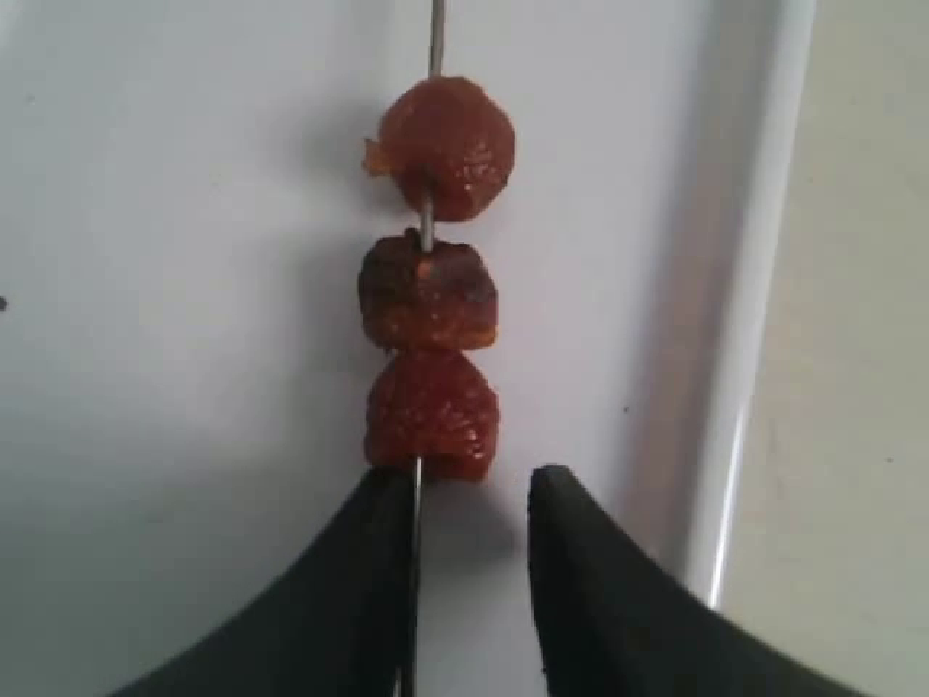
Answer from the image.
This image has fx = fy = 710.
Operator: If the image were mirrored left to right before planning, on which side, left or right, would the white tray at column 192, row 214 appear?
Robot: right
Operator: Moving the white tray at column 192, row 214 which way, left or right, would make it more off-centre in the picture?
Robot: left
